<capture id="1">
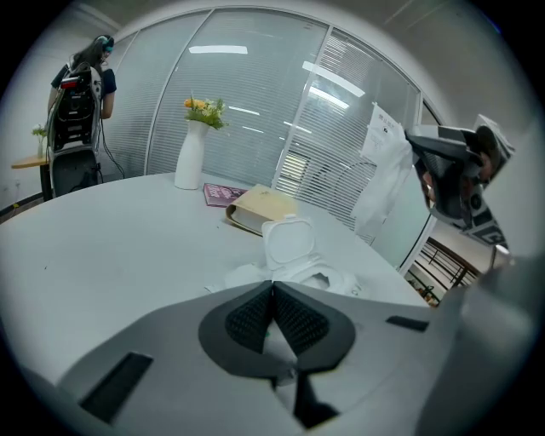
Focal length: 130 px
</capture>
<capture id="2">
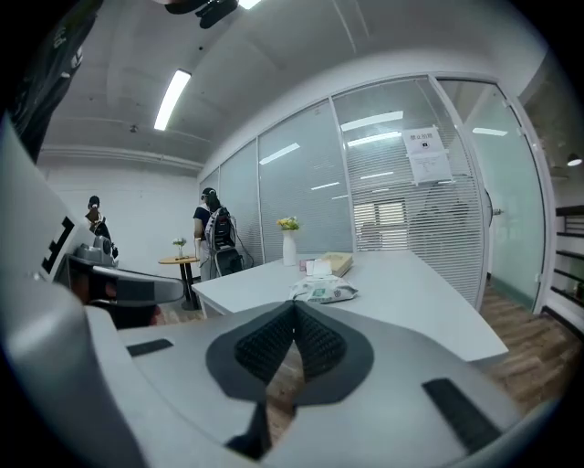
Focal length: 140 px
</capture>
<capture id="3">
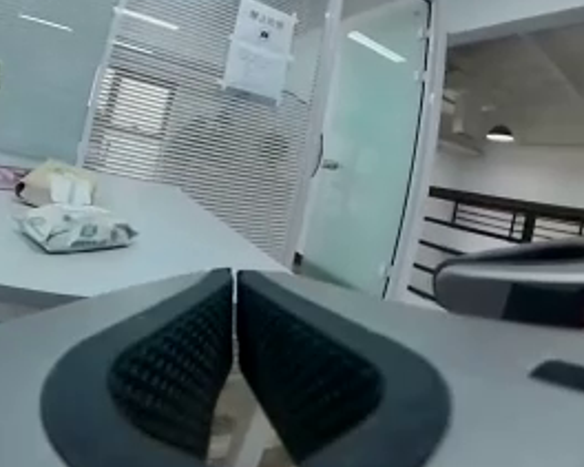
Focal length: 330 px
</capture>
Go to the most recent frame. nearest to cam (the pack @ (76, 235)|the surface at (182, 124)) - The pack @ (76, 235)
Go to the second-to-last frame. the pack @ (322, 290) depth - 362 mm
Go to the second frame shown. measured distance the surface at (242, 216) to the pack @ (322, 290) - 1869 mm
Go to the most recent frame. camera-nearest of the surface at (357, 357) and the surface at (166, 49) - The surface at (357, 357)
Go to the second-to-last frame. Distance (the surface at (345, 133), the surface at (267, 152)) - 1011 mm
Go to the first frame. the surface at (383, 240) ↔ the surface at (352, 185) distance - 833 mm
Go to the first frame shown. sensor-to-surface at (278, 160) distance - 827 mm
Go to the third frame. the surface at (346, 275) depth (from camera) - 2442 mm
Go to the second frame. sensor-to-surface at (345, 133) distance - 1090 mm
